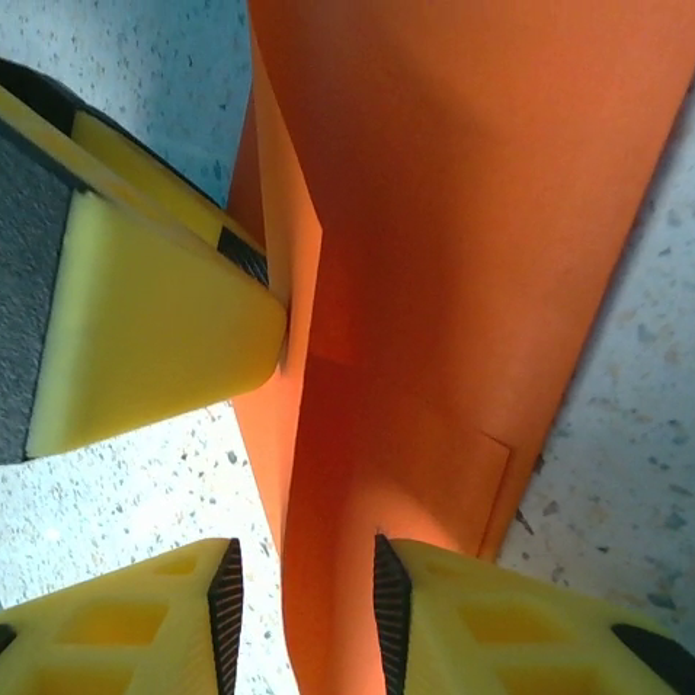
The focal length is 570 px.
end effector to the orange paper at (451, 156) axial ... 0.035 m
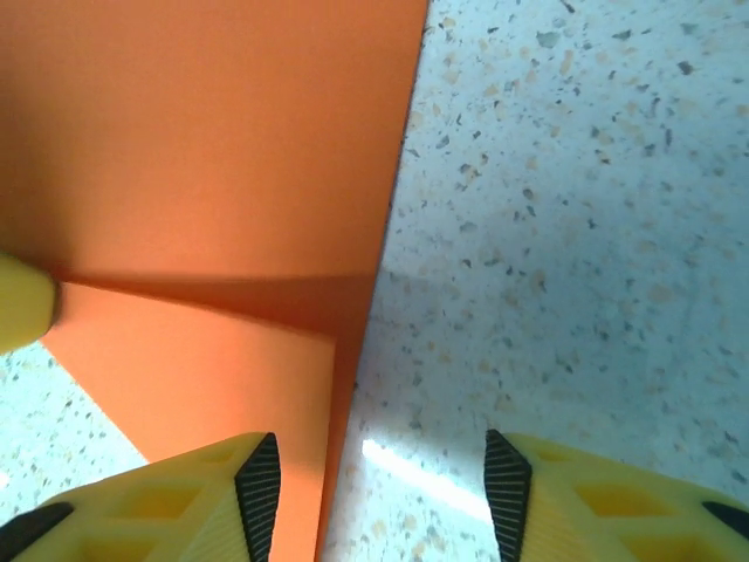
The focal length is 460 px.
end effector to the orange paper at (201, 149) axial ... 0.056 m
